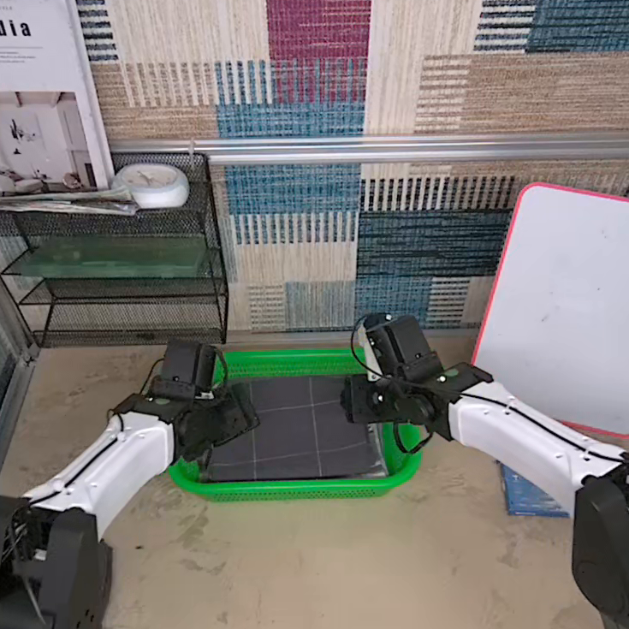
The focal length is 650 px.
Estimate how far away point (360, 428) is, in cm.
102.9
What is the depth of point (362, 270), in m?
1.158
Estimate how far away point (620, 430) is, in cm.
101.7
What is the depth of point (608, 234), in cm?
90.0
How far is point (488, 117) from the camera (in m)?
0.948
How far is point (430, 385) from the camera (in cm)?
72.0
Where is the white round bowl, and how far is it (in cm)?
(151, 186), 90.8 cm
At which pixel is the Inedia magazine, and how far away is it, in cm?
(37, 127), 84.6 cm
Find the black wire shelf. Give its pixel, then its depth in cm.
(152, 276), 94.8 cm
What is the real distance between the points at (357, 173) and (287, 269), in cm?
22.0
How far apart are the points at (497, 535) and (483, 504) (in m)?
0.051
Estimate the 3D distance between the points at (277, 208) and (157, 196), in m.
0.229
